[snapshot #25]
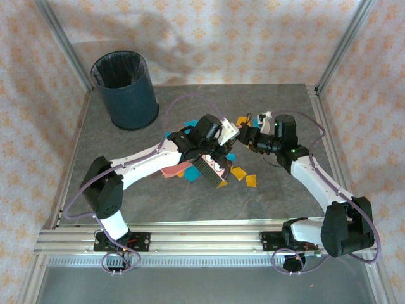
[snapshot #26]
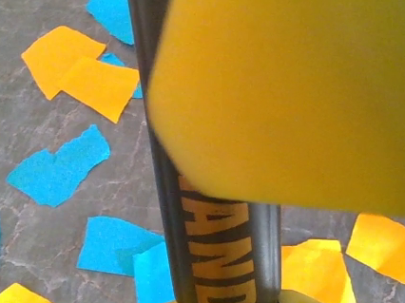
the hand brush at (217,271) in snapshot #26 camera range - 6 centimeters
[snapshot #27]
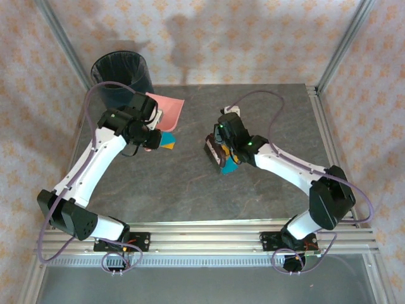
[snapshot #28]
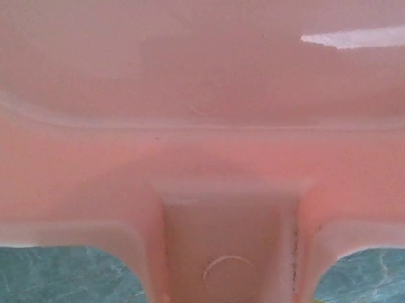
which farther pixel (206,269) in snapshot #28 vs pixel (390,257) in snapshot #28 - pixel (390,257) in snapshot #28
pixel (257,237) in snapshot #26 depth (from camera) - 7 centimeters
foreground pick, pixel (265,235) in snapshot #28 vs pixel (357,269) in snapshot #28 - pixel (265,235) in snapshot #28
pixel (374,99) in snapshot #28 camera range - 7 centimeters
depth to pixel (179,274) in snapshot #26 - 7 centimeters
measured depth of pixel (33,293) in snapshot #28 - 32 centimeters
